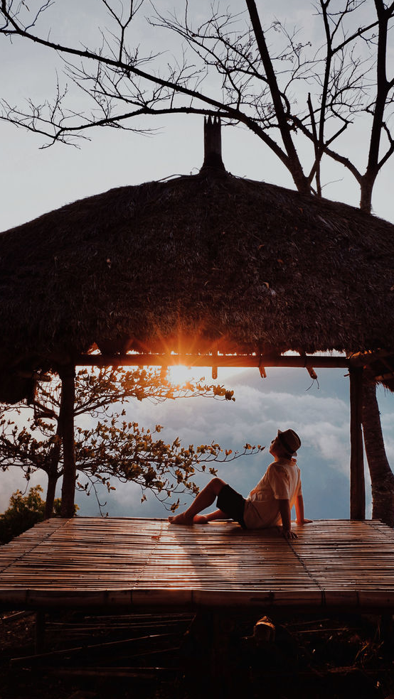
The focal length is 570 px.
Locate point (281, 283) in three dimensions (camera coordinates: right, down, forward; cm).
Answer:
(73, -56, 496)

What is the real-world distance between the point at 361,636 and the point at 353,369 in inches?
98.8

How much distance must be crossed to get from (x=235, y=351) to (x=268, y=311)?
18.9 inches

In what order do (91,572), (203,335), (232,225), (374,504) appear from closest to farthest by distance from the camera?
(91,572) < (203,335) < (232,225) < (374,504)

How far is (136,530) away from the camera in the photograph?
192 inches

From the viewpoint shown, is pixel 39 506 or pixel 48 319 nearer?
pixel 48 319

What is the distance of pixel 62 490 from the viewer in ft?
19.4

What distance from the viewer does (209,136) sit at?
662 centimetres

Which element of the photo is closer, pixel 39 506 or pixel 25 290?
pixel 25 290

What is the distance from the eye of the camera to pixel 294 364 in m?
5.68

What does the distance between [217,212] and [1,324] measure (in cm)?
242

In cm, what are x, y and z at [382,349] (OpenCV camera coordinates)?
(158, 0, 489)

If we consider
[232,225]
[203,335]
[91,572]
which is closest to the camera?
[91,572]

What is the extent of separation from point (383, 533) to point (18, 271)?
396 centimetres

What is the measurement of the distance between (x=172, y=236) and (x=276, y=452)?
2213 millimetres

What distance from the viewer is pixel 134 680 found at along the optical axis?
12.5 feet

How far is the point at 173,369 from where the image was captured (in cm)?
755

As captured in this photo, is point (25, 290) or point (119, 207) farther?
point (119, 207)

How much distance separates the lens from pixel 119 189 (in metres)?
6.44

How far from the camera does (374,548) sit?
430 cm

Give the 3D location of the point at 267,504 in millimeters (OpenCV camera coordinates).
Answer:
(594, 1311, 4821)

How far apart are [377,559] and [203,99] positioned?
6.75 metres

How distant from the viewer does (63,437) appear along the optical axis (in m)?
5.87
